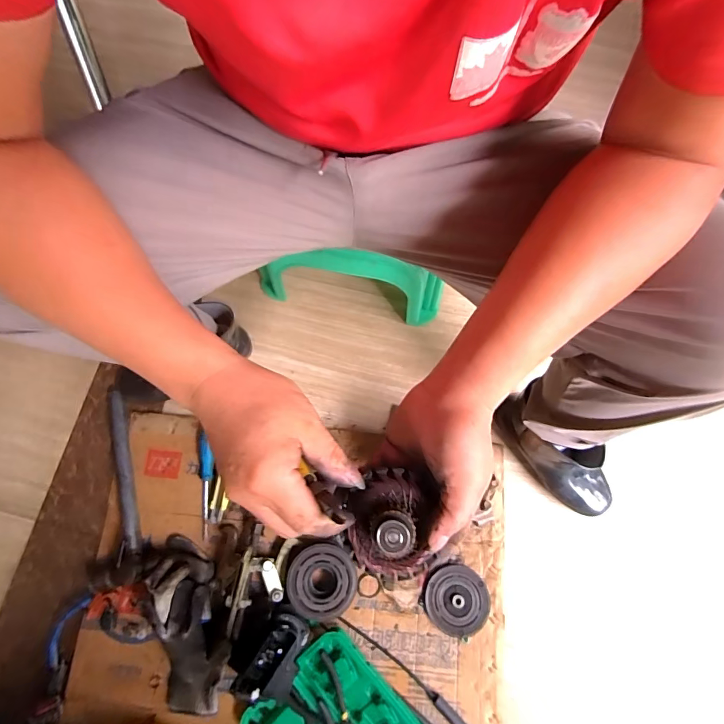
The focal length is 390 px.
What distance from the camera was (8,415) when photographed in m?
0.732

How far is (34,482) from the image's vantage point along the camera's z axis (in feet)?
2.342

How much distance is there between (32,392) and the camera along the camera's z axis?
750 millimetres

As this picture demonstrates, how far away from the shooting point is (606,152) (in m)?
0.265

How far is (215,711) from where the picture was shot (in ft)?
2.019

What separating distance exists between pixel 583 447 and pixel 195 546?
643 mm

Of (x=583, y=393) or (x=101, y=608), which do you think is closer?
(x=583, y=393)

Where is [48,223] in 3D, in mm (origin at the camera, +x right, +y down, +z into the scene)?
(-189, -83, 237)

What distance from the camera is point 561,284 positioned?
270 mm

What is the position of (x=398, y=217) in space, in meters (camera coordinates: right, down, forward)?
(0.035, -0.141, 0.383)

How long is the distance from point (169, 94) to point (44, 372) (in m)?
0.630

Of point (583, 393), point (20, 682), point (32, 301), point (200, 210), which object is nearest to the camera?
point (32, 301)

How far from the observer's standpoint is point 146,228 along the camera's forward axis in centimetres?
35.3

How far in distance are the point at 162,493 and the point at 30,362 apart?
1.229 ft

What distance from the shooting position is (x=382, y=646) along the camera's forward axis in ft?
2.140

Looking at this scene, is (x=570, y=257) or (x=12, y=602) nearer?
(x=570, y=257)

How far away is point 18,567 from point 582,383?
92.2cm

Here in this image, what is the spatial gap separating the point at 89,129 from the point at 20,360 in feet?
2.036

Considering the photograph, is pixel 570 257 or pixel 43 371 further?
pixel 43 371

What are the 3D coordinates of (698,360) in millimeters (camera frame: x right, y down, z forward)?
(263, -1, 307)

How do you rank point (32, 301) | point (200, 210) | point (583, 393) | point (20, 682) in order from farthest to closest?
point (20, 682), point (583, 393), point (200, 210), point (32, 301)

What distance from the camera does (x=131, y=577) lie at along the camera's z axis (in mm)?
623

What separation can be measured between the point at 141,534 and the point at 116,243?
0.601 m
